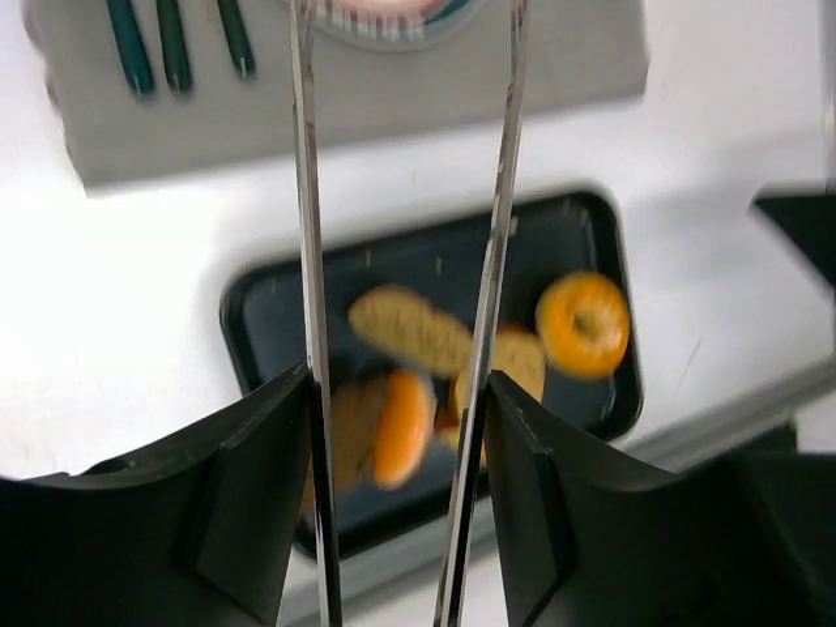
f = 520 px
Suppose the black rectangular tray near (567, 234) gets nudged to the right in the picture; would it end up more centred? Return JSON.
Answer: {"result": "no"}
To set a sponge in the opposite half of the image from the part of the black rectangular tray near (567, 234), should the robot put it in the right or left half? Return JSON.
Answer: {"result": "left"}
